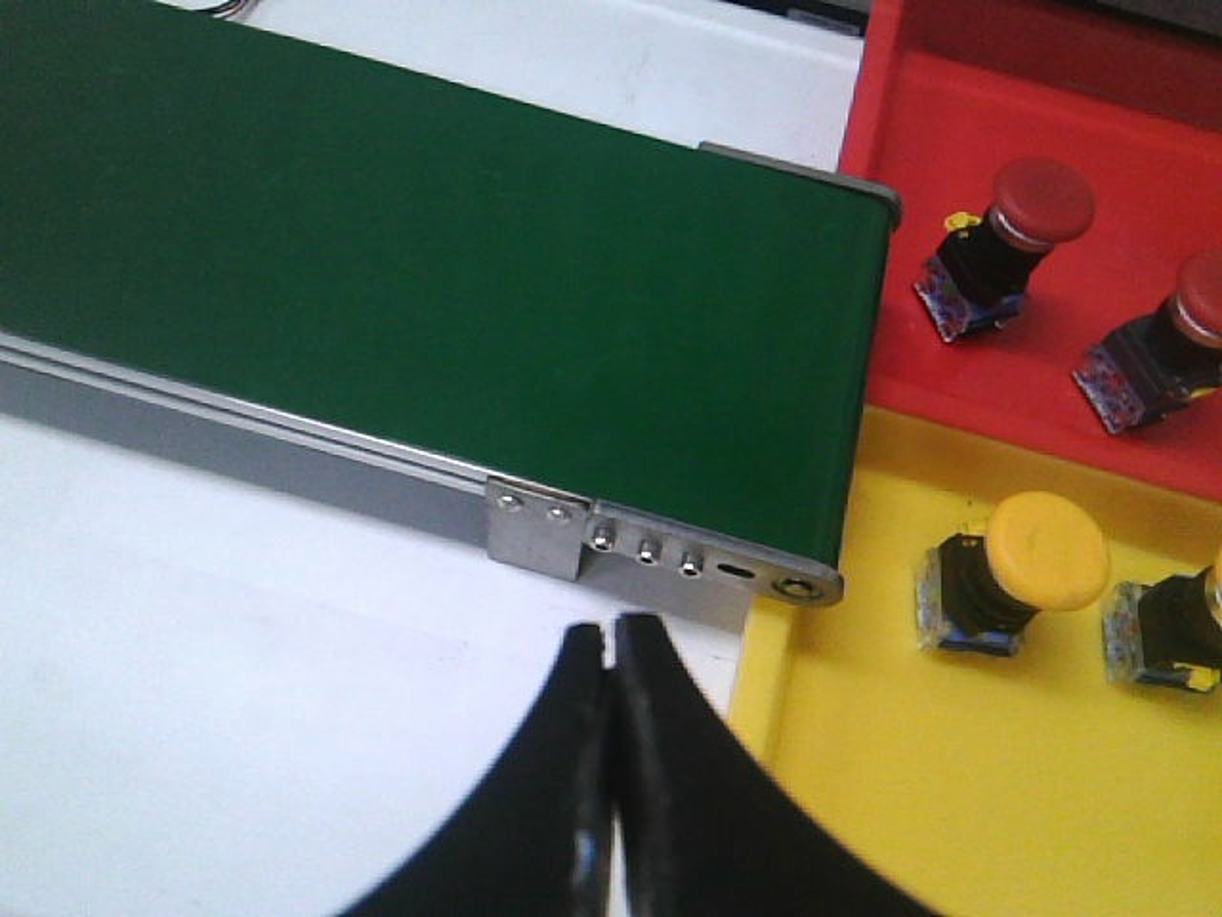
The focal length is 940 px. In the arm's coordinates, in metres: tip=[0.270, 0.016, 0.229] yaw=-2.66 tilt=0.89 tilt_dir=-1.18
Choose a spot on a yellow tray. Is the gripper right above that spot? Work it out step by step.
Yellow tray: pixel (860, 763)
Where the gripper would land: (552, 877)
Gap right in the picture: about 0.104 m
Gap up in the picture: about 0.035 m
Picture right, in the arm's axes = (cos(yaw), sin(yaw)) = (cos(-2.66), sin(-2.66)) = (-0.886, -0.463)
Picture up, in the arm's axes = (-sin(yaw), cos(yaw)) = (0.463, -0.886)
Move = gap right * picture right + gap up * picture up = 0.104 * (-0.886, -0.463) + 0.035 * (0.463, -0.886) = (-0.076, -0.079) m
Target = tip + move = (0.270, 0.016) + (-0.076, -0.079) = (0.194, -0.063) m
Length of the move = sqrt((-0.076)^2 + (-0.079)^2) = 0.110 m
Lined up (within 0.02 m)? 0.110 >= 0.02, so no
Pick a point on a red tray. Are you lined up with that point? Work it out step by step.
Red tray: pixel (915, 172)
Where the gripper would land: (552, 877)
Gap right in the picture: about 0.165 m
Gap up in the picture: about 0.303 m
Picture right, in the arm's axes = (cos(yaw), sin(yaw)) = (cos(-2.66), sin(-2.66)) = (-0.886, -0.463)
Picture up, in the arm's axes = (-sin(yaw), cos(yaw)) = (0.463, -0.886)
Move = gap right * picture right + gap up * picture up = 0.165 * (-0.886, -0.463) + 0.303 * (0.463, -0.886) = (-0.006, -0.345) m
Target = tip + move = (0.270, 0.016) + (-0.006, -0.345) = (0.264, -0.329) m
Length of the move = sqrt((-0.006)^2 + (-0.345)^2) = 0.345 m
Lined up (within 0.02 m)? 0.345 >= 0.02, so no
